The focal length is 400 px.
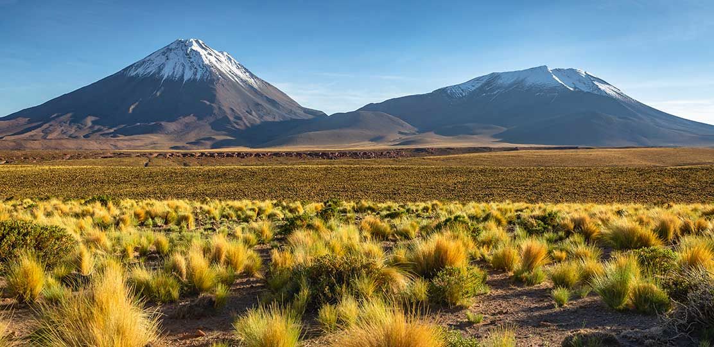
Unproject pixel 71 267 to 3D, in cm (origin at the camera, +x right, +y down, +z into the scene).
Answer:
(-459, 151, 646)

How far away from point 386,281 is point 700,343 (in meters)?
3.18

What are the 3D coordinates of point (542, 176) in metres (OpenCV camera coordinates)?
(17.00, 0.27, 36.88)

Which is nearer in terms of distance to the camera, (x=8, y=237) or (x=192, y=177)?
(x=8, y=237)

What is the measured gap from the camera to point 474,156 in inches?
3012

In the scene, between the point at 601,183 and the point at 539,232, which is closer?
the point at 539,232

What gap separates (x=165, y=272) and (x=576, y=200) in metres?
24.0

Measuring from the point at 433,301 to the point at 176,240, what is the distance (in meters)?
6.61

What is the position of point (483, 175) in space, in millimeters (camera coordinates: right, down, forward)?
(12187, 216, 38625)

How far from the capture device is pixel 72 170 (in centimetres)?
4116

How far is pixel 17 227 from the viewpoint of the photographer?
6.82 metres

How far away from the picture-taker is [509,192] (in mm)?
27625

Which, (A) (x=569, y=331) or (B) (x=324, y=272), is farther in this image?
(B) (x=324, y=272)

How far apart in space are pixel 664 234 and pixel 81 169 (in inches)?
1935

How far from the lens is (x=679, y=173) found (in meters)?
35.3

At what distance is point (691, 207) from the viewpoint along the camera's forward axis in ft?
50.0

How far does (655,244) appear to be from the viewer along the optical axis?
796 centimetres

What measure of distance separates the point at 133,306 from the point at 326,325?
1.92 m

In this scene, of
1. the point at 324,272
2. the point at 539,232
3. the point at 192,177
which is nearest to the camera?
the point at 324,272

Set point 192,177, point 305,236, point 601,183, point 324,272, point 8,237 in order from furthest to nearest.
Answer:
point 192,177 > point 601,183 > point 305,236 > point 8,237 > point 324,272

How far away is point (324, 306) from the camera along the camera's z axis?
179 inches

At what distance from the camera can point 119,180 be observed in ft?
114

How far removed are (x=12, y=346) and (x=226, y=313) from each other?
204 cm
